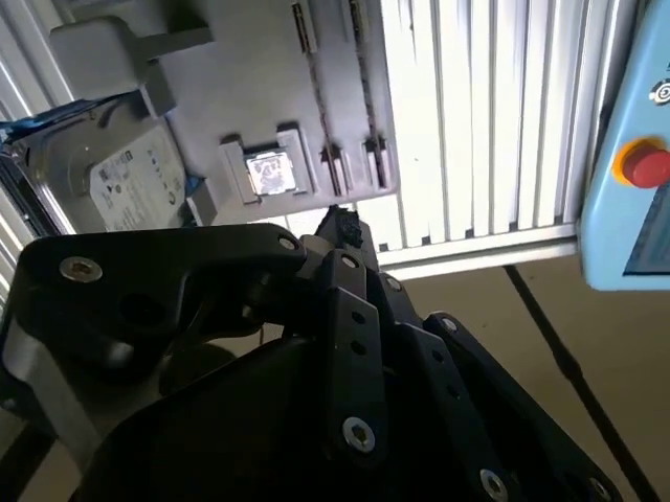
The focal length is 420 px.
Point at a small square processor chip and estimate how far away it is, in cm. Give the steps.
Position in the image: (267, 172)
Edges: (250, 177), (292, 169)
Apparent span = sqrt((292 - 250)^2 + (177 - 169)^2) = 43 px
Actual span ≈ 3.5 cm
Distance = focal length * actual span / apparent span = 420 * 3.5 / 43 = 34.2 cm
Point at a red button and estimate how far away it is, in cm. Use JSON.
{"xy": [645, 167], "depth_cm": 29.3}
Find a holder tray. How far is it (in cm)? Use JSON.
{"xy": [241, 83], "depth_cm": 30.7}
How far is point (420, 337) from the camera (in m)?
0.095
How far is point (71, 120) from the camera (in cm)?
22.0
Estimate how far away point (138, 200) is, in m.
0.268
